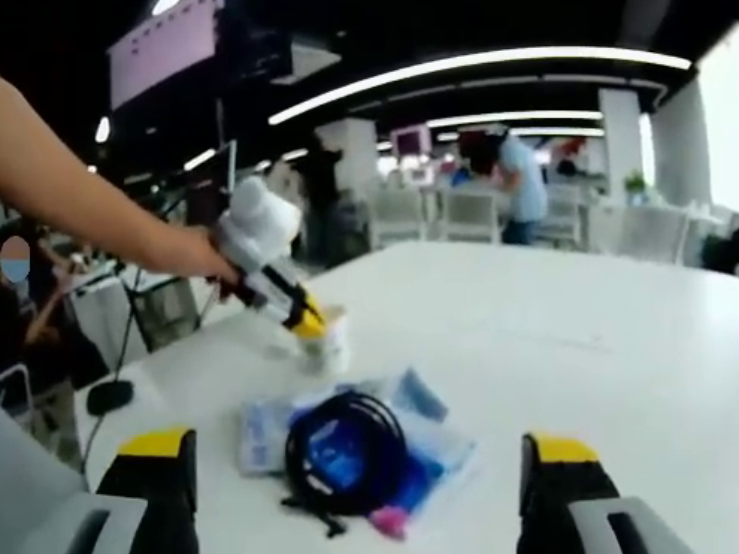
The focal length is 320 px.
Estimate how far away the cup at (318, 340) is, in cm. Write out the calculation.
Physical span ≈ 6.2 cm
Endpoints: (302, 340), (348, 340)
Span in pixels = 348 − 302 = 46 px
Distance from the camera = focal length × physical span / span in pixels = 320 × 6.2 / 46 = 43.1 cm
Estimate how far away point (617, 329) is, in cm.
38.9
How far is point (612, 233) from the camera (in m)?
2.088
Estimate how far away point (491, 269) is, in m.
0.757
